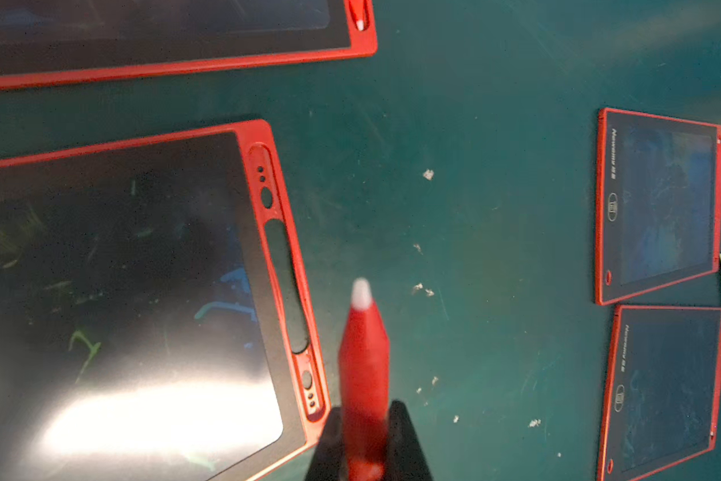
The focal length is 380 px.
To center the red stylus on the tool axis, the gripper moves 0.1 cm left and 2.4 cm up.
